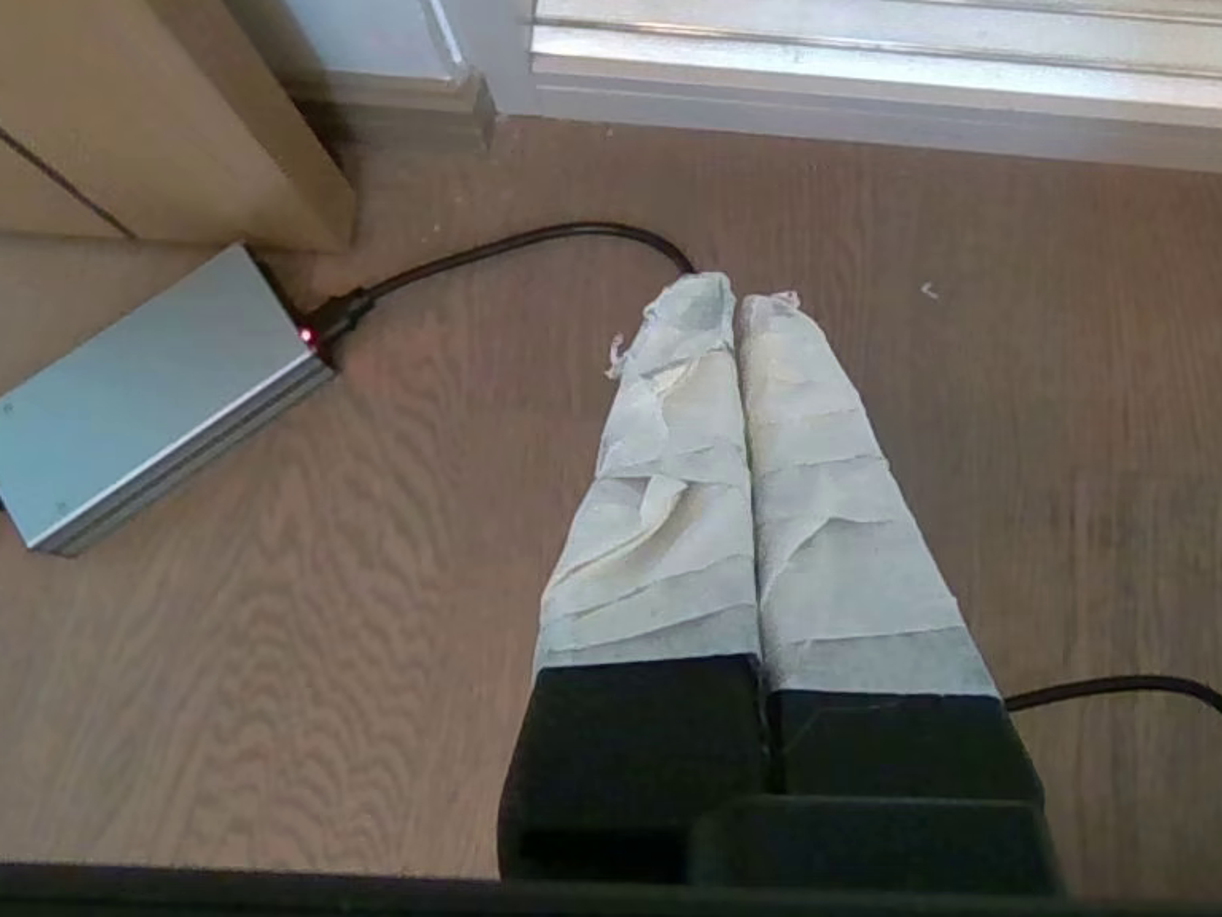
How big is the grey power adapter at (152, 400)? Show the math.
True size ≈ 21.0 cm
Edge pixels: (2, 499), (288, 312)
Size in pixels = √((288 − 2)² + (499 − 312)²) = 342 px
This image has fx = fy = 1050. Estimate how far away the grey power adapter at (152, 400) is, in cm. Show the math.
Distance = focal length × true size / size in pixels = 1050 × 21.0 / 342 = 64.5 cm
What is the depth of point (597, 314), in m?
0.73
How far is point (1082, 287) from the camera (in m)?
0.72
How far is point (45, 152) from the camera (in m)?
0.60
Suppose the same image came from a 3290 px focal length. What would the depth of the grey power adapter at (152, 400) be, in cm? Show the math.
Distance = focal length × true size / size in pixels = 3290 × 21.0 / 342 = 202.0 cm
